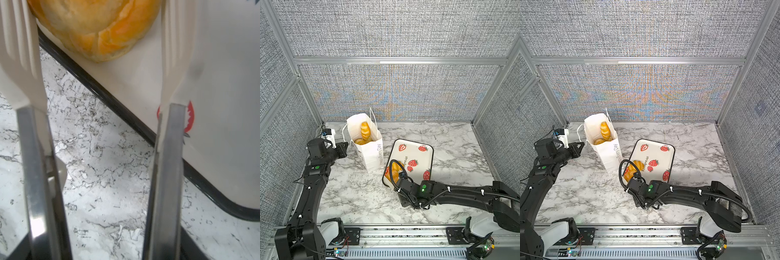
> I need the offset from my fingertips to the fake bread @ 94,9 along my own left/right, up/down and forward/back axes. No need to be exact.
Using the gripper's own axes, the move from the fingertips to the fake bread @ 94,9 is 1 centimeter to the left, 9 centimeters up and 4 centimeters forward.
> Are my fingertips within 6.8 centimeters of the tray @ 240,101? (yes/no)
No.
